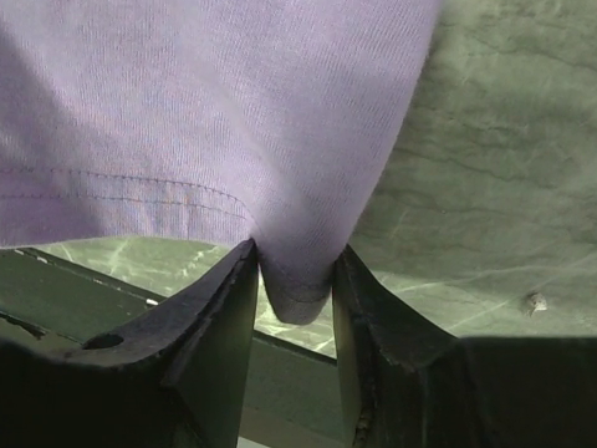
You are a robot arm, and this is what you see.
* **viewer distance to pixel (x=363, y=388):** 0.073 m
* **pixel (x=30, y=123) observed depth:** 0.142 m
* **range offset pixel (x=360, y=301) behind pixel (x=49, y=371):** 0.054 m
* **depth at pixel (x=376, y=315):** 0.089 m
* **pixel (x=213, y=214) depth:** 0.150 m
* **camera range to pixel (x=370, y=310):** 0.092 m
